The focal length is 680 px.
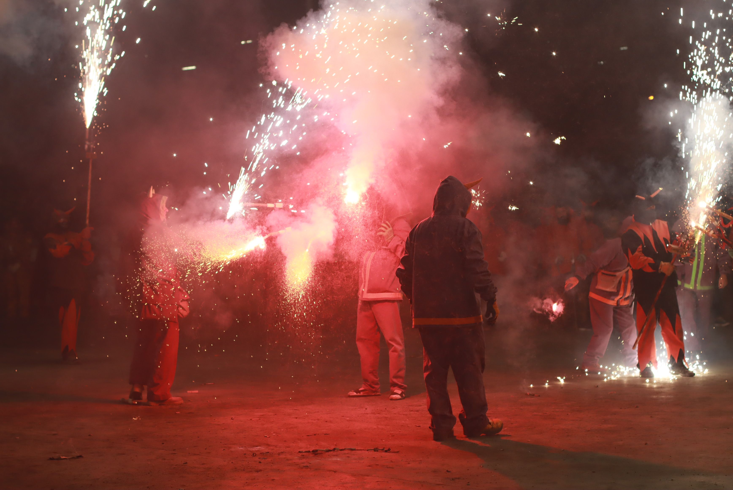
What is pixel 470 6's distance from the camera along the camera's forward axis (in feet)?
32.5

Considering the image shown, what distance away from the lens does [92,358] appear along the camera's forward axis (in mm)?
9938

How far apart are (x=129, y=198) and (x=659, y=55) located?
1097 centimetres

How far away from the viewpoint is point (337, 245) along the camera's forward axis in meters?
9.70

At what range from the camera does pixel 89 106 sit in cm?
1113

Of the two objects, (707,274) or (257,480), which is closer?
(257,480)

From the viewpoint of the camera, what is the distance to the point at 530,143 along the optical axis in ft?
47.7

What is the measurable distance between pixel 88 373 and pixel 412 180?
224 inches

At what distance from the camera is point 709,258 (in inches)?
410

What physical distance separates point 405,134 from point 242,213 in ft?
9.43

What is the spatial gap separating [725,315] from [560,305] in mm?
4146

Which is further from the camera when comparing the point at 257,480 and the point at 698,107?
the point at 698,107

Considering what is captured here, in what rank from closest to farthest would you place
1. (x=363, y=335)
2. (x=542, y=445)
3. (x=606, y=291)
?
(x=542, y=445)
(x=363, y=335)
(x=606, y=291)

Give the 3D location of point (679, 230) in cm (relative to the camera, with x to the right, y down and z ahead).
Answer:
(518, -24, 1130)

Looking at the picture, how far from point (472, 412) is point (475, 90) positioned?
323 inches

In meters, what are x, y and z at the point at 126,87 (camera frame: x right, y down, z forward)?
(-4.40, -2.89, 12.51)

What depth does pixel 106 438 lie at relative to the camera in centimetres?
486

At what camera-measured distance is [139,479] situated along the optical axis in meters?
3.78

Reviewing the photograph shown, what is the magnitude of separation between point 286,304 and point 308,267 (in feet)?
10.1

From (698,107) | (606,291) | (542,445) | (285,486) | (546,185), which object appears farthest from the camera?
(546,185)

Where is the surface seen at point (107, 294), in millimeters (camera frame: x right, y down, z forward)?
(-6132, 1162, 16141)

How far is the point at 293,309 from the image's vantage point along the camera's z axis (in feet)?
51.3

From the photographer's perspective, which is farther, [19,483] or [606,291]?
[606,291]
